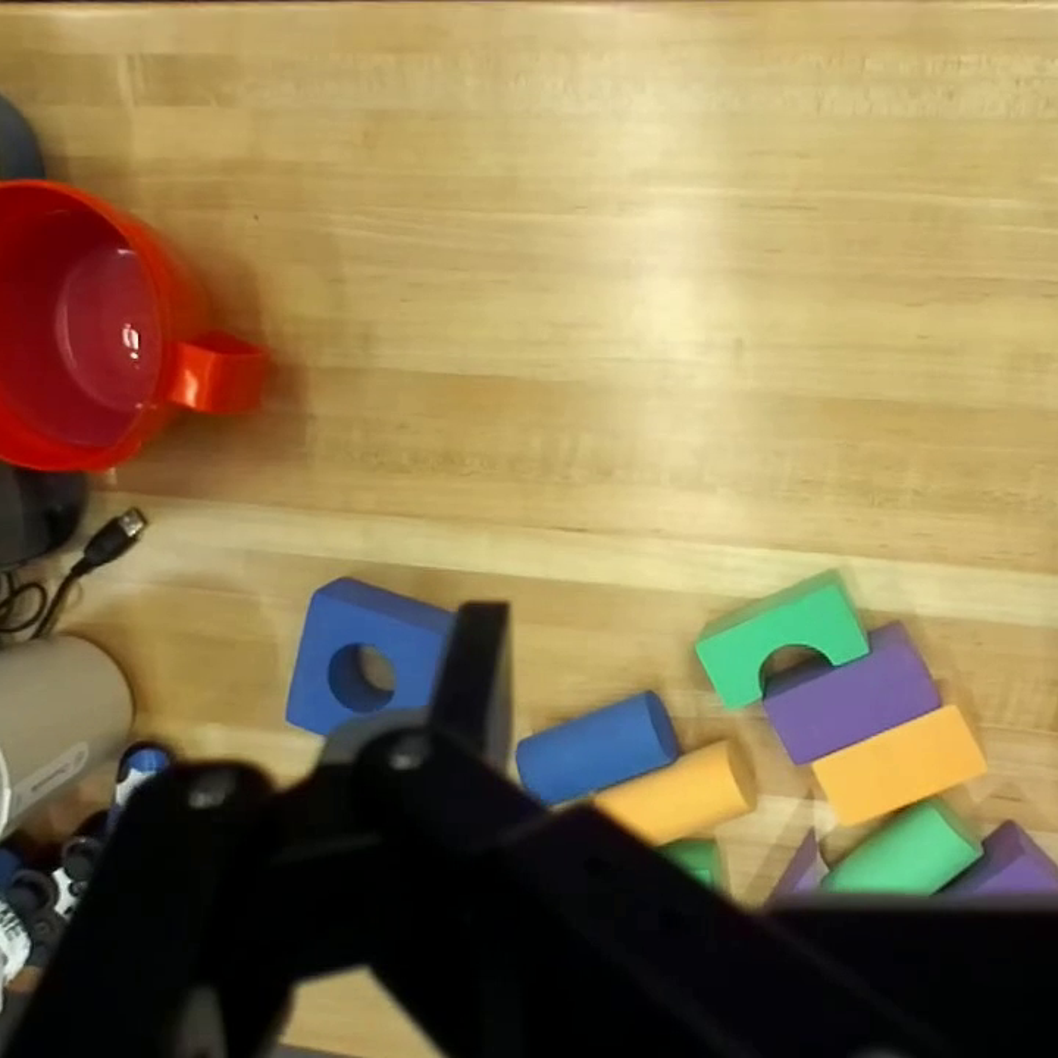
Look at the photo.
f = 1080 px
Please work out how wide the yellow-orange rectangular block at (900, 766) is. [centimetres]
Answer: 3.7
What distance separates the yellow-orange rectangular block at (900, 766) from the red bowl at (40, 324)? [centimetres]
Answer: 50.3
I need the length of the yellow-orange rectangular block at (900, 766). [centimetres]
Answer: 7.6
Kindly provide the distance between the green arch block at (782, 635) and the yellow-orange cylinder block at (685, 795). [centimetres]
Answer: 9.4
